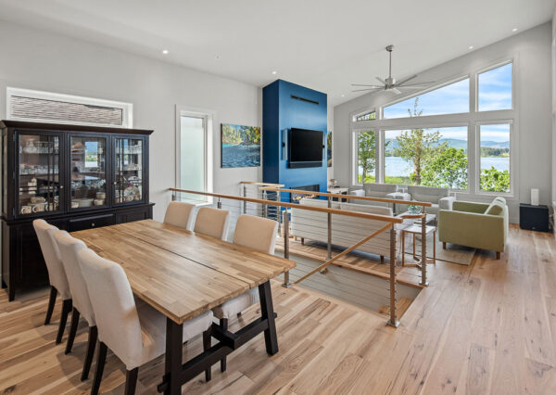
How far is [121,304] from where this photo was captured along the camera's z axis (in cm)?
149

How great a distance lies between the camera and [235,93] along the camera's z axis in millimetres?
6188

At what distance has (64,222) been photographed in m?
3.45

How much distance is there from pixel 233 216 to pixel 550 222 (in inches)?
243

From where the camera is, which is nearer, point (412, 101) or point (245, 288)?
point (245, 288)

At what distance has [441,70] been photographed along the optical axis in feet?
24.8

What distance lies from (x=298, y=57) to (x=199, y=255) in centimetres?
463

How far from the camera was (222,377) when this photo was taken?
1.93 metres

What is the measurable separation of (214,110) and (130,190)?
2.38 meters

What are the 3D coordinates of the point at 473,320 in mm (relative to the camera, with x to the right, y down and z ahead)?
(1668, 1050, 2684)

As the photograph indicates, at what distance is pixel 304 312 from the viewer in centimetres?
272

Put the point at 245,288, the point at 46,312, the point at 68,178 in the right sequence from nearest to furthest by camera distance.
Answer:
the point at 245,288 < the point at 46,312 < the point at 68,178

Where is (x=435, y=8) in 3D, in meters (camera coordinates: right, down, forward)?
(2.42, -2.91, 4.84)

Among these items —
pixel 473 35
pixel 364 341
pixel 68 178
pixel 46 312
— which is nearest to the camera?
pixel 364 341

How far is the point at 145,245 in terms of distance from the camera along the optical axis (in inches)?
96.3

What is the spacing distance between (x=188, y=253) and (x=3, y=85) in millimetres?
3112

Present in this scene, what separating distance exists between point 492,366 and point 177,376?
1972 millimetres

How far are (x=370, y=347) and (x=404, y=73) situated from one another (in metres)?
7.14

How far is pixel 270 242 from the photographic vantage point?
232 centimetres

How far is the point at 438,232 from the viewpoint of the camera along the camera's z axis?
4.95 metres

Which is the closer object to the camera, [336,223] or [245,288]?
[245,288]

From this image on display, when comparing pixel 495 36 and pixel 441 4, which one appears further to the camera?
pixel 495 36

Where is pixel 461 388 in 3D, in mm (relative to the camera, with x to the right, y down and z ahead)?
(1076, 1120, 1846)
